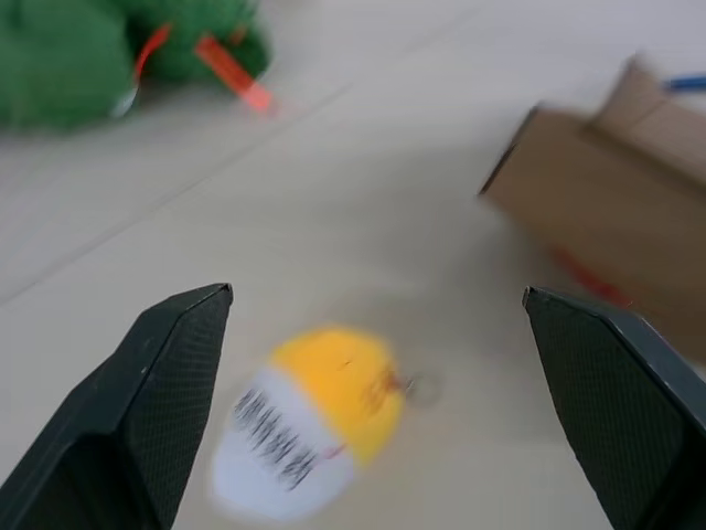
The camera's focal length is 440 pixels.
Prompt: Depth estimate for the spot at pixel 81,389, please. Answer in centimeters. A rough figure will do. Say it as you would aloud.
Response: Six centimetres.

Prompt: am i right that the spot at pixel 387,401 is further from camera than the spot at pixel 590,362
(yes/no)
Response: Yes.

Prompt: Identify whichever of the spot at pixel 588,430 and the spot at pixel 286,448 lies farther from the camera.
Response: The spot at pixel 286,448.

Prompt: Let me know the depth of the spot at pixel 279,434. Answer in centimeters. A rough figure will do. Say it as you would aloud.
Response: Sixteen centimetres.

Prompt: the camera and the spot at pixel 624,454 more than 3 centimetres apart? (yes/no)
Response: Yes.

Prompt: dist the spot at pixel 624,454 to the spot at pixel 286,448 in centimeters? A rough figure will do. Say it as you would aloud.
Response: Twelve centimetres.

